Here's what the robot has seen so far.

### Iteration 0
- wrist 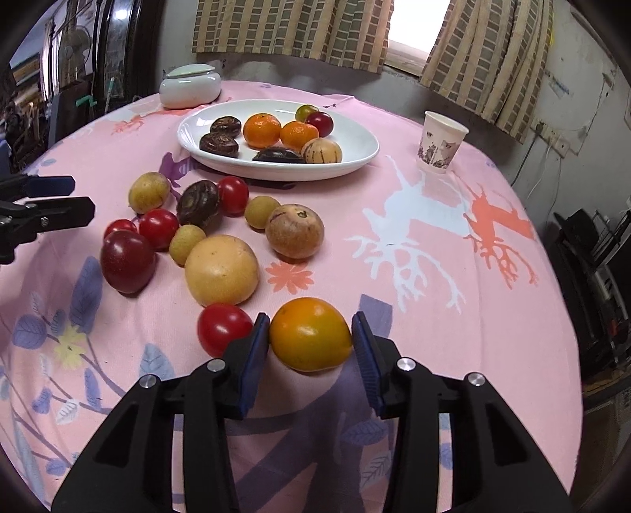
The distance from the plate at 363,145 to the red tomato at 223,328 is 281 mm.
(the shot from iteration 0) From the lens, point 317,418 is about 105 mm away.

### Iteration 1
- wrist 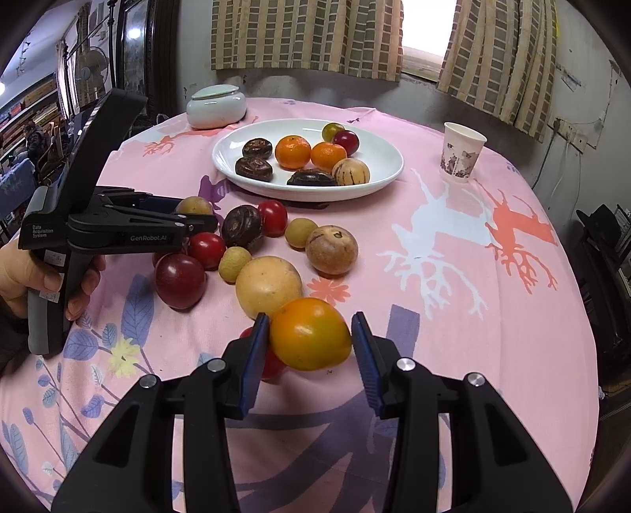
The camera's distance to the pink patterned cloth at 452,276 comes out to 191 mm.

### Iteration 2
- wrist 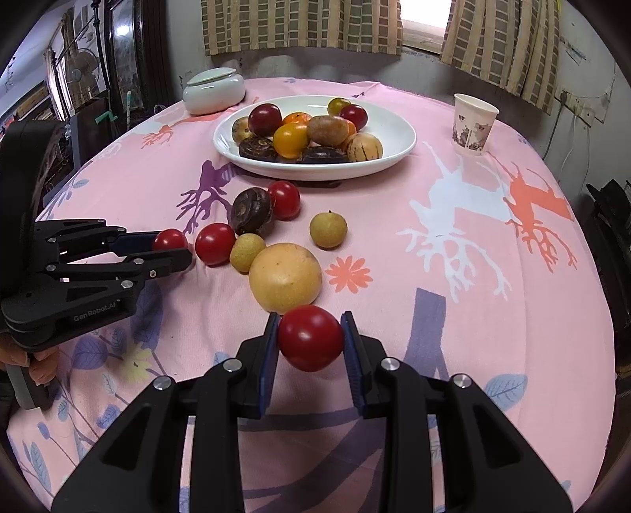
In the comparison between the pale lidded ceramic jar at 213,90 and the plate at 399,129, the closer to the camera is the plate.
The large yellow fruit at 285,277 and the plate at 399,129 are 269 mm apart.
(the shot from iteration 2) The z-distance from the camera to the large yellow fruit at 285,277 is 136 mm.

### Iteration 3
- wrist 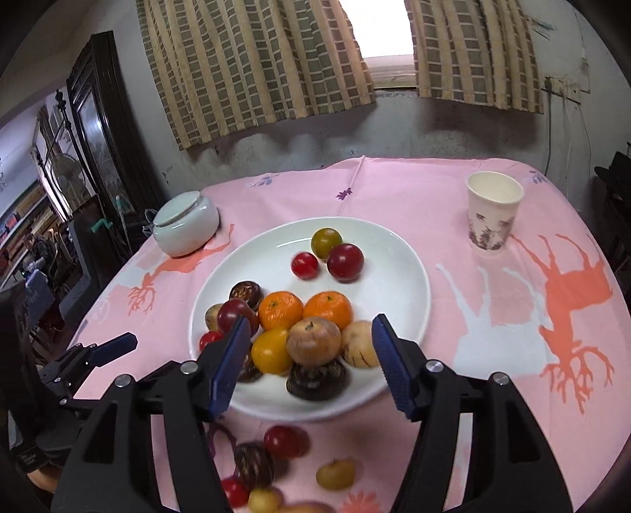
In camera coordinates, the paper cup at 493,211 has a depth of 195 mm.

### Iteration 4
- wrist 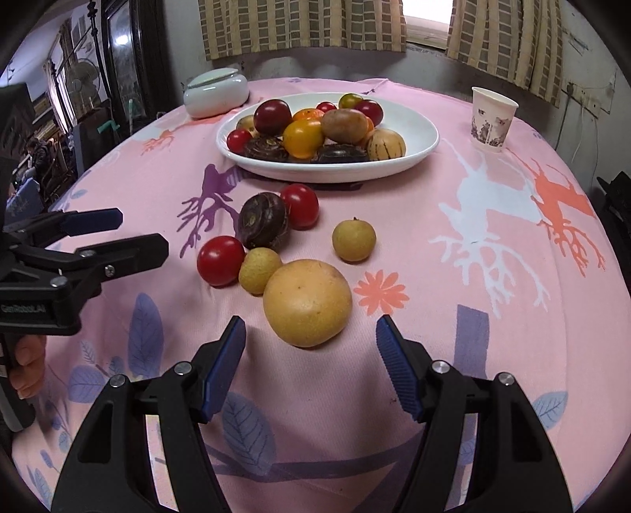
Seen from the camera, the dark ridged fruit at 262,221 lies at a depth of 147 mm.
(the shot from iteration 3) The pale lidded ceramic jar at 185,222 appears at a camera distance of 377 mm.
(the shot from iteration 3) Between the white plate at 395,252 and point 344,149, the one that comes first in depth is the white plate at 395,252.
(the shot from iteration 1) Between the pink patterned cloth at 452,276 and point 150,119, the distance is 1639 mm.
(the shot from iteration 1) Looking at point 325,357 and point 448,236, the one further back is point 448,236.
